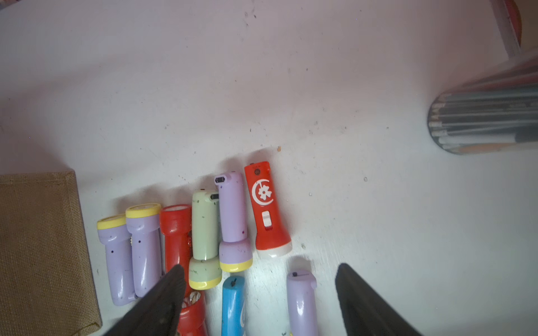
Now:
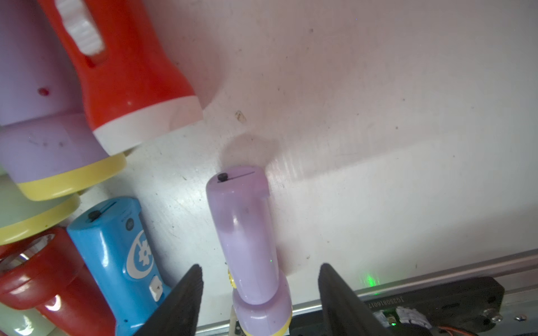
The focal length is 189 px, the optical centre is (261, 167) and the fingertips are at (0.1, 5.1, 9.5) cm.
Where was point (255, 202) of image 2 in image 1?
[310, 289]
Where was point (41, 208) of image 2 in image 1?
[216, 276]
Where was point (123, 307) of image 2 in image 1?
out of view
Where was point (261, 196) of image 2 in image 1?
[314, 287]
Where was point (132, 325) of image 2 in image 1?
out of view
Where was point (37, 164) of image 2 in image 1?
[234, 258]
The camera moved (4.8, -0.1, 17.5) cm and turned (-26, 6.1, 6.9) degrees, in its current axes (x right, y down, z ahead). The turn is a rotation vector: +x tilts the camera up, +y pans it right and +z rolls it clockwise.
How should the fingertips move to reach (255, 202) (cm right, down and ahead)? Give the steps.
Match in image 1: (310, 289)
Lens distortion: small
Without the rotation = (310, 289) rotated by (26, -6.1, -6.9) degrees = (290, 184)
Parallax in x = 290 - 255 = 35 px
Pixels from centre = 290 - 261 = 29 px
Depth = (focal length * move right - pixels from centre * move ahead) / parallax = (189 * 4.8 - 29 * 17.5) / 35 = (907.2 - 507.5) / 35 = 399.7 / 35 = 11.4 cm
Right of the camera ≈ -0.3 cm
Down from the camera ≈ 1.9 cm
From the fingertips = (right, down, depth) - fingertips = (-0.3, 1.9, 11.4) - (0.1, 5.1, 9.5) = (-0.4, -3.2, 1.9) cm
Is that point where the fingertips would close? no
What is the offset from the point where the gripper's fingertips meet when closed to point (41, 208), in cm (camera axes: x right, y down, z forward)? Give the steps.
Match in image 1: (216, 276)
Lens distortion: small
Without the rotation = (216, 276) rotated by (26, -6.1, -6.9) degrees = (209, 187)
Parallax in x = 209 - 41 = 168 px
Pixels from centre = 209 - 261 = -52 px
Depth = (focal length * move right - pixels from centre * move ahead) / parallax = (189 * 4.8 - (-52) * 17.5) / 168 = (907.2 - (-910)) / 168 = 1817.2 / 168 = 10.8 cm
Right of the camera = (x - centre x) * depth / focal length = (41 - 261) * 10.8 / 189 = -12.6 cm
Down from the camera = (y - centre y) * depth / focal length = (208 - 167) * 10.8 / 189 = 2.3 cm
From the fingertips = (right, down, depth) - fingertips = (-12.6, 2.3, 10.8) - (0.1, 5.1, 9.5) = (-12.7, -2.8, 1.3) cm
Is that point where the fingertips would close? no
